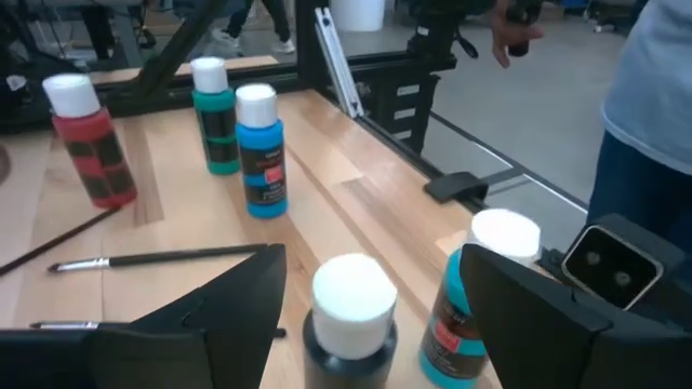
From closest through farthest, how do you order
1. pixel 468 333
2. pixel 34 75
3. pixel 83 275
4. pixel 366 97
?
1. pixel 468 333
2. pixel 83 275
3. pixel 34 75
4. pixel 366 97

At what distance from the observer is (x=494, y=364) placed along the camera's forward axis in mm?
87

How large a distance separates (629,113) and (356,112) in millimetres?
440

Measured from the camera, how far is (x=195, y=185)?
314mm

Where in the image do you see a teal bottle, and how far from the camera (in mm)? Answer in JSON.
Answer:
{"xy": [450, 313], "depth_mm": 154}

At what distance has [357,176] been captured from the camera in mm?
337

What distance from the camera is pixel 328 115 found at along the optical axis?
446mm

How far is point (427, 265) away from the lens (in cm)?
25.2

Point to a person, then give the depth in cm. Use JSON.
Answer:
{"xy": [649, 98], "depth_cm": 49.8}

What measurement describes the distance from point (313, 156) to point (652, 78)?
1.645 feet

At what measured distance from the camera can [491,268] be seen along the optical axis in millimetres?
88

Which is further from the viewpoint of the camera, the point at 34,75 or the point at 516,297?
the point at 34,75

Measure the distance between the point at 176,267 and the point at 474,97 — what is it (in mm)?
2785

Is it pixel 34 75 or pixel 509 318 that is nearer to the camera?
pixel 509 318

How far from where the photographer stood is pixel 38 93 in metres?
0.39

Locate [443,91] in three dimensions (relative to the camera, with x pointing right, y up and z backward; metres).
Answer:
(0.758, 0.845, -2.769)

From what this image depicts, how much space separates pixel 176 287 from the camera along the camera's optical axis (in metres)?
0.22

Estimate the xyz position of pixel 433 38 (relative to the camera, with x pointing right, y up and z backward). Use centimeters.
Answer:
(14.3, 26.9, -58.7)

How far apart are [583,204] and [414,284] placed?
1.80 metres
